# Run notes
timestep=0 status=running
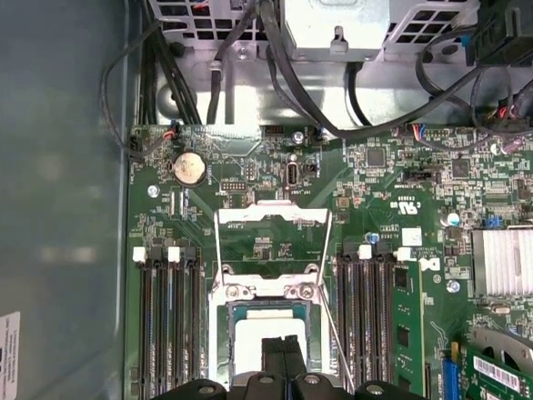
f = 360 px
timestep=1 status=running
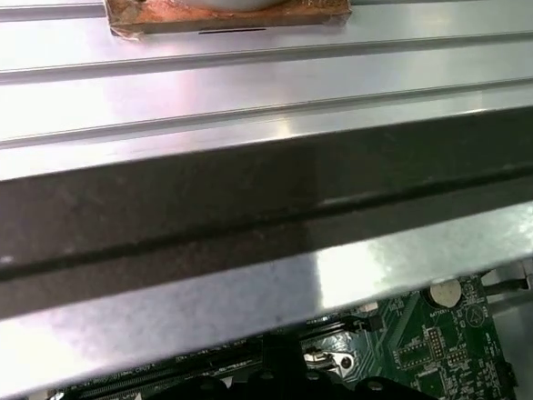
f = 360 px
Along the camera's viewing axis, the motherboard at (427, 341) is 0.197 metres out.
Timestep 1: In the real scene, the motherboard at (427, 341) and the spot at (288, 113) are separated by 0.156 metres, point to point.
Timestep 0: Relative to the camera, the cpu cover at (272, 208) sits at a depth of 0.229 metres.
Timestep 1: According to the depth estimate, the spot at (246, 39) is 0.233 metres from the camera.
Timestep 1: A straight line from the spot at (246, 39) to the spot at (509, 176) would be 0.218 metres long.
